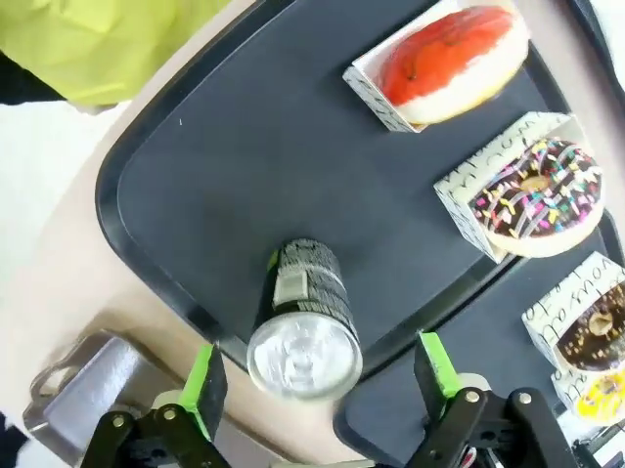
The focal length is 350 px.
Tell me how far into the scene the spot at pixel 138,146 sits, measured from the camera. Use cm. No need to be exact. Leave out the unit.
23
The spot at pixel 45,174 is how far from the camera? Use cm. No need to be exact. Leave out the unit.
107
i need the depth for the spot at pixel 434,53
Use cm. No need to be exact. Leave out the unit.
14
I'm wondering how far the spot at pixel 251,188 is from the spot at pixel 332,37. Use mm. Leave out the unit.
117
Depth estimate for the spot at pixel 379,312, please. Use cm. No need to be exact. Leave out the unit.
28
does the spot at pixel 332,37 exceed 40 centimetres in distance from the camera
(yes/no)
no
